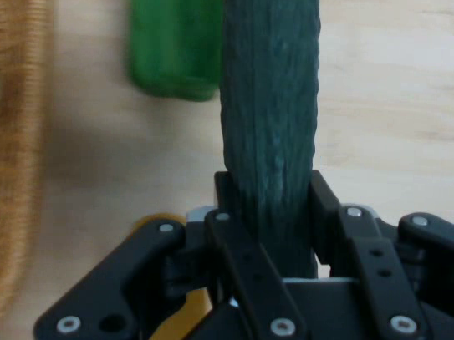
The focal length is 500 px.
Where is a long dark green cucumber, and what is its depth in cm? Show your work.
Location: (268, 88)
Edge pixels: (222, 108), (316, 109)
Apparent size = √((316 − 222)² + (109 − 108)²) = 94 px
True size ≈ 3.3 cm
Distance from the camera = focal length × true size ÷ apparent size = 500 × 3.3 ÷ 94 = 17.6 cm
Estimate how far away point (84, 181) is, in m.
0.318
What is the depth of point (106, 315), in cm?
10.6
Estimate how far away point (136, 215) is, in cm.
31.5
